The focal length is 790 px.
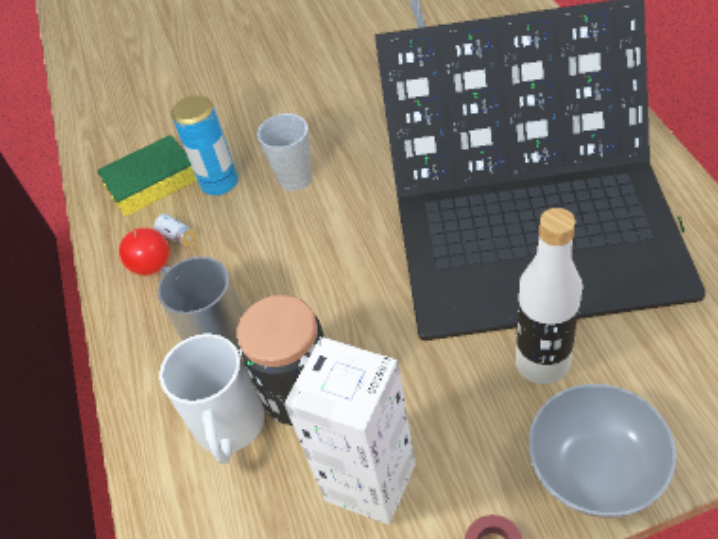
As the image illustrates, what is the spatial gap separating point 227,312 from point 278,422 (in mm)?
131

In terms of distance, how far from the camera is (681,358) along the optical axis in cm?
84.4

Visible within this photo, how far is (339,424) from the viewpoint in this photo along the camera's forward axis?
0.627 meters

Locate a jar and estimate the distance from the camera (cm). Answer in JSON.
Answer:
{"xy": [276, 347], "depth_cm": 76.1}

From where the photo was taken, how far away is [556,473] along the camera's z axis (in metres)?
0.774

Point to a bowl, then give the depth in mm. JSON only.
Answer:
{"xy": [601, 451], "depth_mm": 787}

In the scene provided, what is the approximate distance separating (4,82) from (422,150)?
1953 mm

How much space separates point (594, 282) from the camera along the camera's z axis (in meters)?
0.907

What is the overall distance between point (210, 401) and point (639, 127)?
63.3 cm

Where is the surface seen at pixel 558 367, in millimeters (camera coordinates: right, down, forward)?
(210, 103, 824)

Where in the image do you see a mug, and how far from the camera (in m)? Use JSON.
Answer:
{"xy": [206, 377], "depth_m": 0.864}

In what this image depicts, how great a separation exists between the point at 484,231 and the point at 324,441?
0.405 metres

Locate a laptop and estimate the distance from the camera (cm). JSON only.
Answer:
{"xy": [524, 154], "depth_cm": 101.2}

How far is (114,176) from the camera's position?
1.090 meters

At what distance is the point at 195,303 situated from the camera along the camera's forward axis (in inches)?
36.67

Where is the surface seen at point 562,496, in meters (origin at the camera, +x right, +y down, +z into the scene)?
(0.195, 0.218, 0.748)

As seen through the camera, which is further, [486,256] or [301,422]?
[486,256]

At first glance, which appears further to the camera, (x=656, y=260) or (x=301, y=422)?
(x=656, y=260)

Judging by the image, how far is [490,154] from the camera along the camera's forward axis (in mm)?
1013

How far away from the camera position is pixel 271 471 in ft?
2.710
